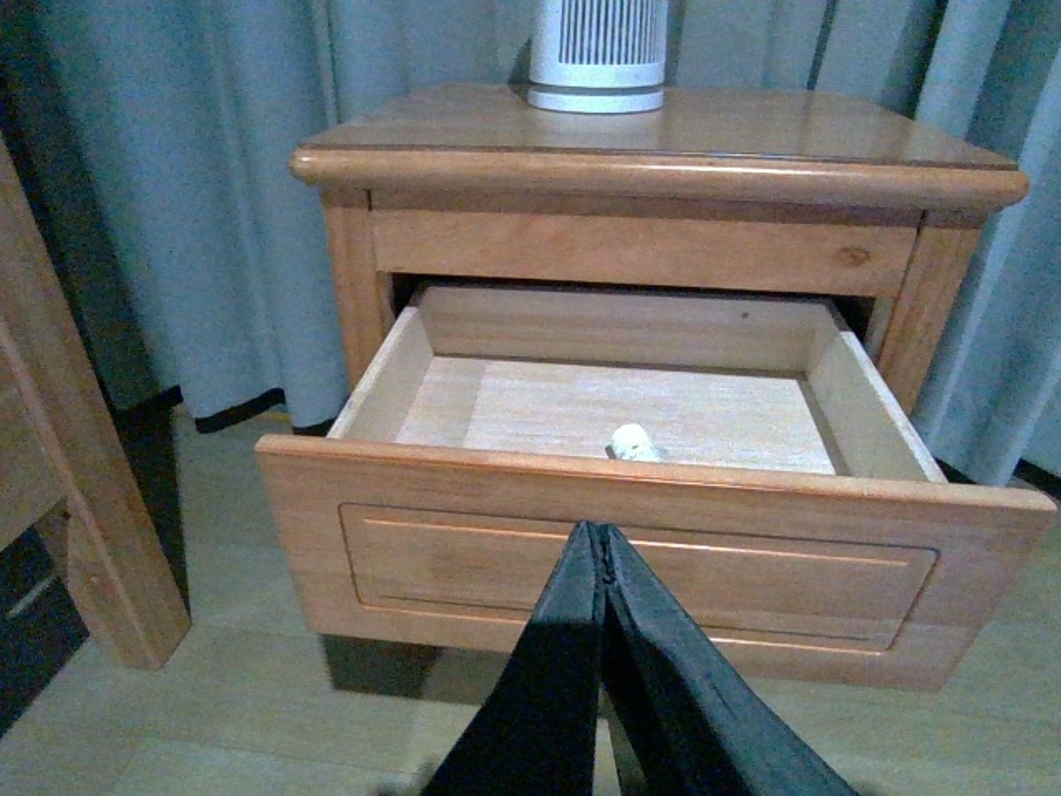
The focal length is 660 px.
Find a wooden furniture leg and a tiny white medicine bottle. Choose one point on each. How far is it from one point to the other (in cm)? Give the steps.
Wooden furniture leg: at (82, 483), depth ≈ 56.0 cm
Tiny white medicine bottle: at (630, 443), depth ≈ 47.8 cm
Offset in the image plane ≈ 45.7 cm
Depth offset = 56.0 - 47.8 = 8.2 cm
Straight-line distance = sqrt(offset in the image plane^2 + depth offset^2) = sqrt(45.7^2 + 8.2^2) = 46.4 cm
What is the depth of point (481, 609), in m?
0.379
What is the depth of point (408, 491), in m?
0.338
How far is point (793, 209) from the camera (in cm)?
44.4
